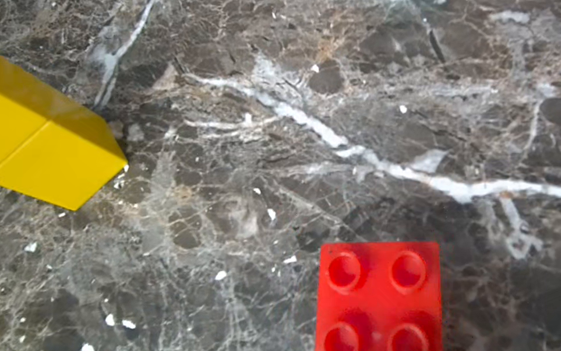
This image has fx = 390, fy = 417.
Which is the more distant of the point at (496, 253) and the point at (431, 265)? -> point at (496, 253)
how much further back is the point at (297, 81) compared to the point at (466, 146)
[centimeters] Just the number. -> 4.3
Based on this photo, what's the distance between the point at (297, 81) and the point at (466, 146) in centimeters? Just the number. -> 8.1
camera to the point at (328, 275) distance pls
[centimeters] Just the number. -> 9.7
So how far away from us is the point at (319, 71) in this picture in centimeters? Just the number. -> 17.8
